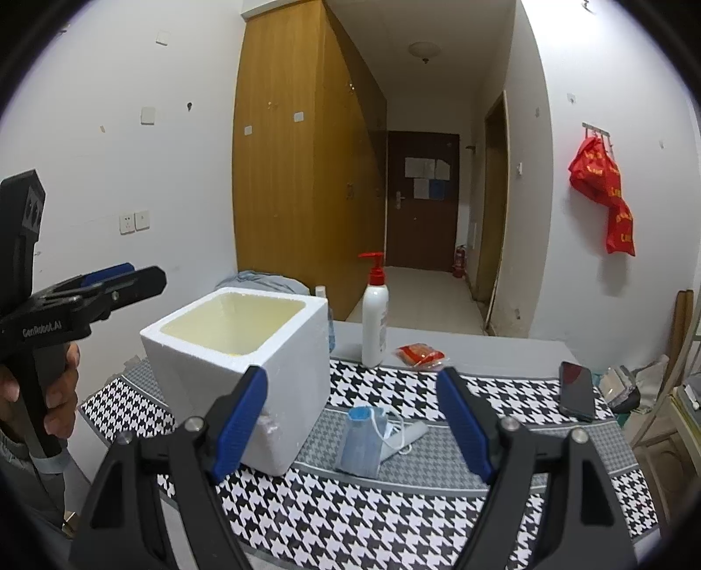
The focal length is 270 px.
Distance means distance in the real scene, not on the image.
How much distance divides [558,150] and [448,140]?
276.3 centimetres

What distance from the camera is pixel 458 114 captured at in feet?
9.68

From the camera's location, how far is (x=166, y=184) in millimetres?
1029

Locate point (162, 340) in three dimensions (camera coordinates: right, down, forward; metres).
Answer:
(-0.198, 0.044, 0.228)

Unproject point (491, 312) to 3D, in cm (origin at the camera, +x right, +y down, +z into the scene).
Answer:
(119.1, 12.3, 205.6)

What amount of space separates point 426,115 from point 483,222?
1.94 metres

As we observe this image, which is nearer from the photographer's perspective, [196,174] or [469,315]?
[196,174]

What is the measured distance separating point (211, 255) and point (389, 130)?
319.2 cm

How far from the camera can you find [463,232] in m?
3.56

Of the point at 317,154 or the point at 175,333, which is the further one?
the point at 317,154

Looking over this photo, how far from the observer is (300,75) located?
45.66 inches

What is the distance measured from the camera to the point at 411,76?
2.32 meters

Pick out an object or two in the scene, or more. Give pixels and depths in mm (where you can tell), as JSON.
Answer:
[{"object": "black-and-white houndstooth tablecloth", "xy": [394, 522], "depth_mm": 202}, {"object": "pale blue face mask", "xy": [362, 441], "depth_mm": 248}, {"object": "black phone", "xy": [577, 388]}, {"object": "red packet", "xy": [421, 355], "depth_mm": 464}, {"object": "white pump bottle", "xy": [375, 327], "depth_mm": 443}]

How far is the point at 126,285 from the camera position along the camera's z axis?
113mm

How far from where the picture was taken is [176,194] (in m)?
1.11

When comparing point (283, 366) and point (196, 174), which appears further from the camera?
point (196, 174)

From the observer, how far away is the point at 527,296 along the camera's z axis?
51.75 inches

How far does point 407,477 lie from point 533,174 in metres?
1.64
